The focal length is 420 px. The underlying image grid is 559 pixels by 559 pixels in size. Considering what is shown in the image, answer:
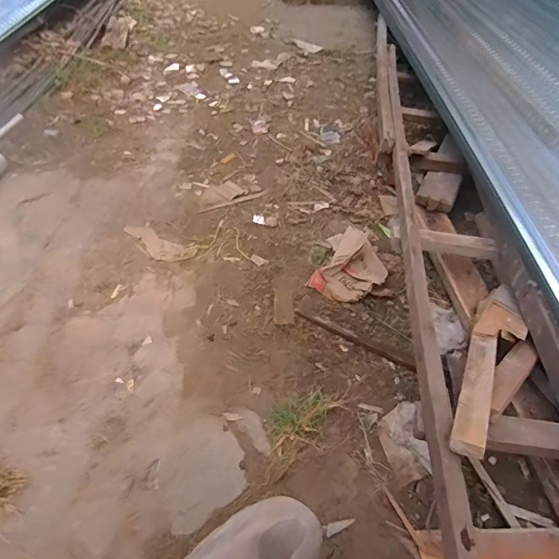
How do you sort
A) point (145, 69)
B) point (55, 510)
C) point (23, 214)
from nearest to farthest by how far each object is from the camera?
point (55, 510) < point (23, 214) < point (145, 69)

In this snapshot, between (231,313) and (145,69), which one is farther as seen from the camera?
(145,69)

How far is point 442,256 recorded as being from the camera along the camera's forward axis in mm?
1336

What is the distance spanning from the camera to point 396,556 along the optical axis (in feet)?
2.766

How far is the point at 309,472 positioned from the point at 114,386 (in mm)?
530

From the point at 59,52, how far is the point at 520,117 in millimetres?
2296

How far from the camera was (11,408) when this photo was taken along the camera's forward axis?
3.432ft

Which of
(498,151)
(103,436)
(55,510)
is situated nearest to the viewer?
(55,510)

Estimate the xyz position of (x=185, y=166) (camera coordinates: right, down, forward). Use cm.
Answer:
(-37.6, -45.3, 176.5)

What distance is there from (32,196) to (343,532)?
1487 mm

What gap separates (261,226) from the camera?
1.526 meters

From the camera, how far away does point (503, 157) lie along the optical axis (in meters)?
1.309

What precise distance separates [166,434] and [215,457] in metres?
0.131

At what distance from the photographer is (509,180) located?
1214 millimetres

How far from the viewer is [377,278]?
1287 millimetres

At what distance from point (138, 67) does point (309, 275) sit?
1.784 metres

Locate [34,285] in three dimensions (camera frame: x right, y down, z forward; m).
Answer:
(-0.726, 0.022, 1.303)

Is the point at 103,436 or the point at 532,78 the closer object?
the point at 103,436

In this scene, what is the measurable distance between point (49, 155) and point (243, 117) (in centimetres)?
85.0

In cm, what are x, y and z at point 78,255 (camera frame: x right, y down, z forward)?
(-63.7, -7.2, 139.1)

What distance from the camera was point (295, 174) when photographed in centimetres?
175.4

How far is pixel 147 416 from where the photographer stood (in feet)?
3.358

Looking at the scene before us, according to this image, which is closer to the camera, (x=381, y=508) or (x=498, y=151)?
(x=381, y=508)
